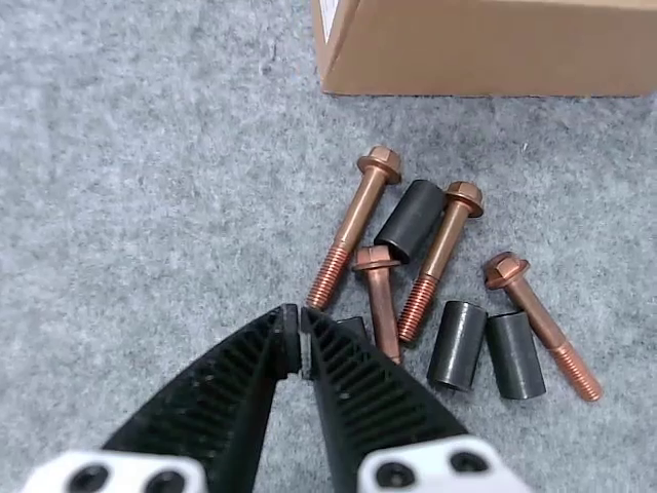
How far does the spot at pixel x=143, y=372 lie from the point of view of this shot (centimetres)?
17.2 cm.
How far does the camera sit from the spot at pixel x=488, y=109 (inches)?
8.6 in.
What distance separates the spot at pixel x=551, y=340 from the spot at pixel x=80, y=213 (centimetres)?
19.4 cm.
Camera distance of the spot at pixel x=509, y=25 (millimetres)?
177 mm.
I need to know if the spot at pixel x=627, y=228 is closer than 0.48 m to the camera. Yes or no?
Yes.
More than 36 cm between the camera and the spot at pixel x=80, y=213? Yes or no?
No.
